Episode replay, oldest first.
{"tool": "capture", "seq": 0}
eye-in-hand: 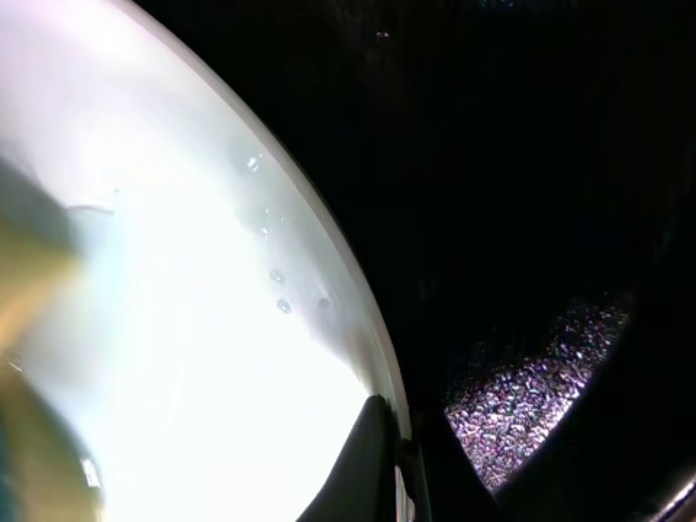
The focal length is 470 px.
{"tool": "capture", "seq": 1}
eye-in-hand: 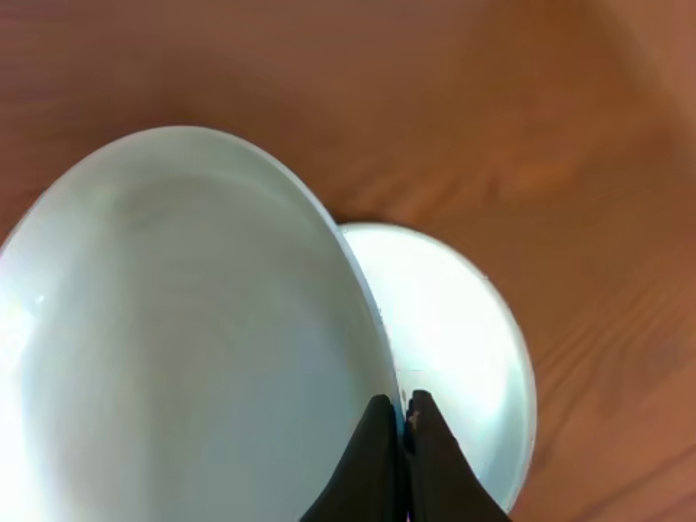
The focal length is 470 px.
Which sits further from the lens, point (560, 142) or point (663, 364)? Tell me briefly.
That's point (560, 142).

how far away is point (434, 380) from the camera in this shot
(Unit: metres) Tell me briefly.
Roughly 0.283 m from the viewpoint.

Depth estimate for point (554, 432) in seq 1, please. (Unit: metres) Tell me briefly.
0.301 m.

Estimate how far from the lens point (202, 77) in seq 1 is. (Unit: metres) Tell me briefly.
0.319 m or so.

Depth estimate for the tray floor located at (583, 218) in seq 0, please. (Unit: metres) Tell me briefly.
The tray floor located at (583, 218) in seq 0 sits about 0.077 m away.

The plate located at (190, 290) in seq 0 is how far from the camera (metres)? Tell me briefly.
I'd say 0.105 m.

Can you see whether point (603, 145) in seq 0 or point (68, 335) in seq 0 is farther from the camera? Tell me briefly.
Point (68, 335) in seq 0 is deeper.

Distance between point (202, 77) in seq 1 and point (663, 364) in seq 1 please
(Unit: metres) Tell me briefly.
Just about 0.402 m.

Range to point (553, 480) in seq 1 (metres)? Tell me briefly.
About 0.288 m.

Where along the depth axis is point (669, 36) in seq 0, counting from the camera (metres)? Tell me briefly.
Roughly 0.065 m from the viewpoint.

